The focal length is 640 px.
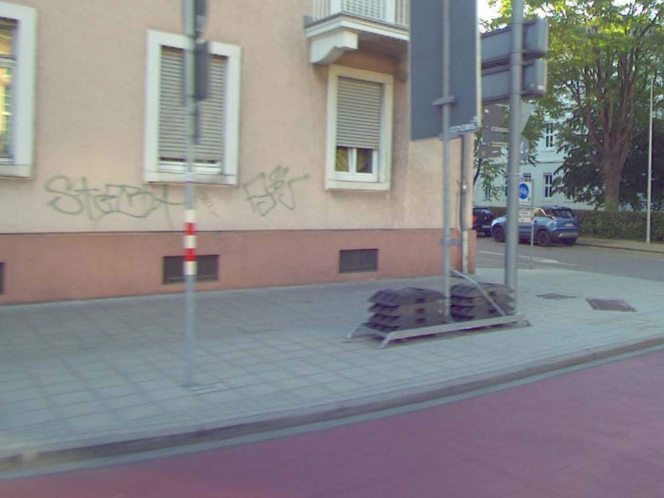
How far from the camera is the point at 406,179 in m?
12.3

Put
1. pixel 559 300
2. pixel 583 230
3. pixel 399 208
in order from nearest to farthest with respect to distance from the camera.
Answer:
pixel 559 300, pixel 399 208, pixel 583 230

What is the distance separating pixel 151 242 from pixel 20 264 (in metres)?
1.65

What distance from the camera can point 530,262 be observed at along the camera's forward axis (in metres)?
17.2

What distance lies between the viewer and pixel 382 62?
11779 mm

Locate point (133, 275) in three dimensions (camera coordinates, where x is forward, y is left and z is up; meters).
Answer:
(9.78, 2.78, -0.35)

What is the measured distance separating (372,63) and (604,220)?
61.2ft

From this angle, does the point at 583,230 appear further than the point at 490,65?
Yes

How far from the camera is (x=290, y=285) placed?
1083 centimetres

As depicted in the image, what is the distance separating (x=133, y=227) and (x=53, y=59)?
2405mm

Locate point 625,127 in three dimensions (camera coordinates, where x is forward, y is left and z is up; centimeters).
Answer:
(2676, -1306, 517)

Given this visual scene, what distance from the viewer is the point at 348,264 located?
11705 mm

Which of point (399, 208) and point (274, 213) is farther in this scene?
point (399, 208)

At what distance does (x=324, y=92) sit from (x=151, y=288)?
166 inches

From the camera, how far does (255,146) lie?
10659mm

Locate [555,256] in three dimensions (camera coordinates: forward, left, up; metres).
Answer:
(18.88, -6.82, -0.24)

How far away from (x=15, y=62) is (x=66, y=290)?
9.68ft

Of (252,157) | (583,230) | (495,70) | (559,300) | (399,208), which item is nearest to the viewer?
(495,70)

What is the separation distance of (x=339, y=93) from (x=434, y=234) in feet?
10.8

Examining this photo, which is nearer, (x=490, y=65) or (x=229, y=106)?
(x=490, y=65)

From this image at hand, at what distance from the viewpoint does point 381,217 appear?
475 inches

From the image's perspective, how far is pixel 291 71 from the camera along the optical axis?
10.8m

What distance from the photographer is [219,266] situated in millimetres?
10395
